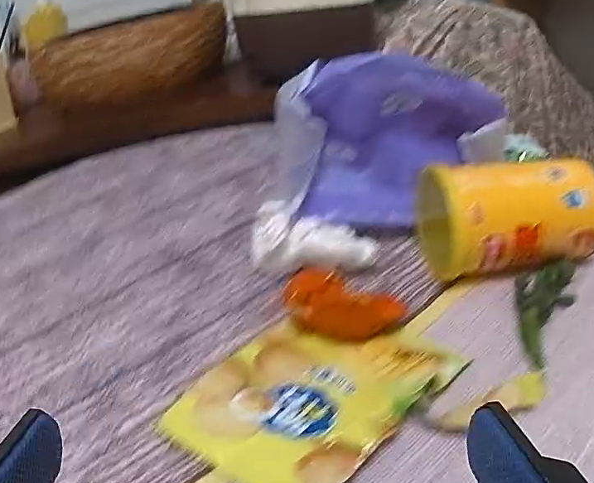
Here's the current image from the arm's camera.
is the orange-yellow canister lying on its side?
yes, it's lying on its side.
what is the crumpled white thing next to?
it's next to the open purple bag, just in front of it.
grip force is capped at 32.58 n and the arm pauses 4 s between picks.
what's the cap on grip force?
32.58 n
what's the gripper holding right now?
it isn't holding anything.
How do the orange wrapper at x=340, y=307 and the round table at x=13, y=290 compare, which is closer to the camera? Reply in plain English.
The orange wrapper is the nearer one.
